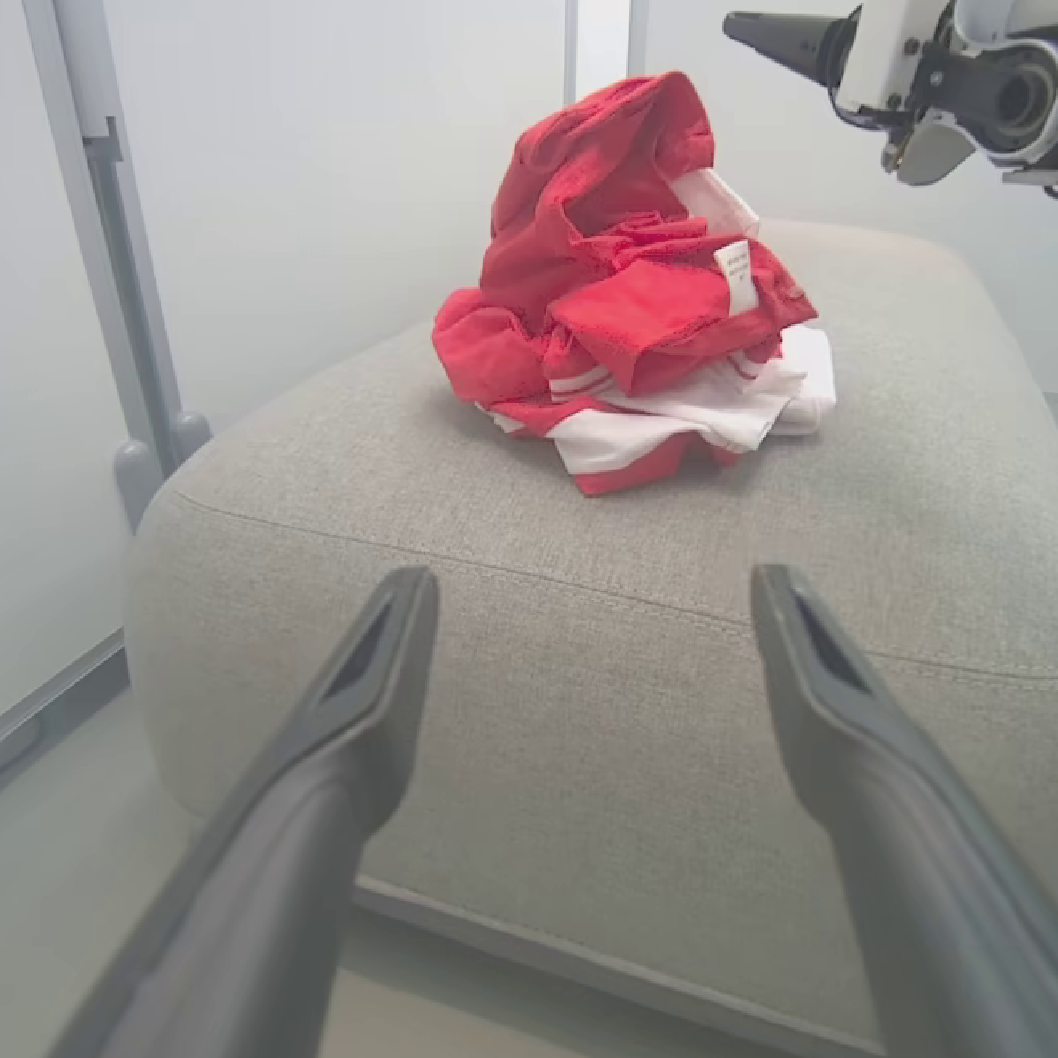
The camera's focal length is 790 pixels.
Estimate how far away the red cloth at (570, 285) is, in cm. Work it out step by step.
Actual size ~ 15.4 cm
Edge pixels: (440, 357), (695, 218)
Size in the image = sqrt((695 - 440)**2 + (357 - 218)**2) = 290 px
Distance = focal length * actual size / size in the image = 790 * 15.4 / 290 = 42.0 cm
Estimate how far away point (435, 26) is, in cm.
103.6
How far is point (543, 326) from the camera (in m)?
0.42
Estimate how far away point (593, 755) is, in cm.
36.5
